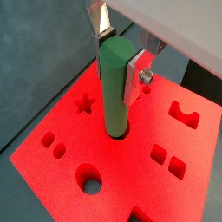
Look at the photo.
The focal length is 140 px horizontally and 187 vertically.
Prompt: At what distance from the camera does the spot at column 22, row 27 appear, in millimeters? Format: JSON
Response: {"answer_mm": 271}

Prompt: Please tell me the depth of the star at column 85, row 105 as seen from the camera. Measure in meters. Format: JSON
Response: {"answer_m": 0.25}

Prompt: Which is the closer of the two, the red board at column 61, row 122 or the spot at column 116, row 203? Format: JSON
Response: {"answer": "spot at column 116, row 203"}

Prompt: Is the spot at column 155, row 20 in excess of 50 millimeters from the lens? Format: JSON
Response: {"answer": true}

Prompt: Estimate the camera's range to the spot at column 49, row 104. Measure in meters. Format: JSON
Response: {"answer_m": 0.30}

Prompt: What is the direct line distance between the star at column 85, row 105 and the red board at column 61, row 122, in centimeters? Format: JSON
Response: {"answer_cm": 5}

